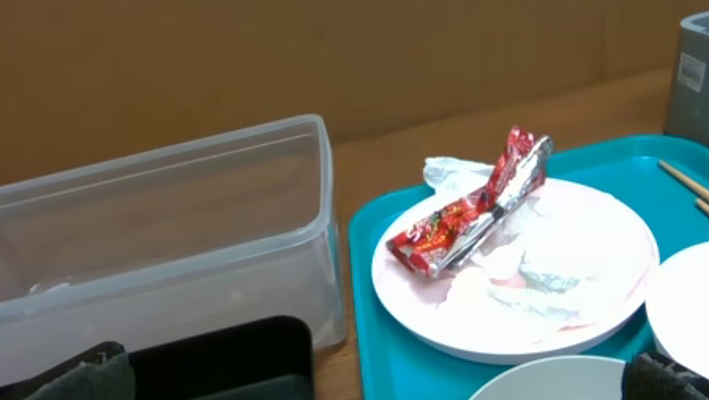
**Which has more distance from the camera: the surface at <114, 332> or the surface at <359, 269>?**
the surface at <359, 269>

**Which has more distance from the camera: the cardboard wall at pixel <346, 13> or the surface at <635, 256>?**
the cardboard wall at pixel <346, 13>

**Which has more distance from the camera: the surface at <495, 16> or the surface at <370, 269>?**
the surface at <495, 16>

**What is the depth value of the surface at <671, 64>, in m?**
about 0.597 meters

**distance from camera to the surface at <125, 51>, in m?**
about 0.574 meters

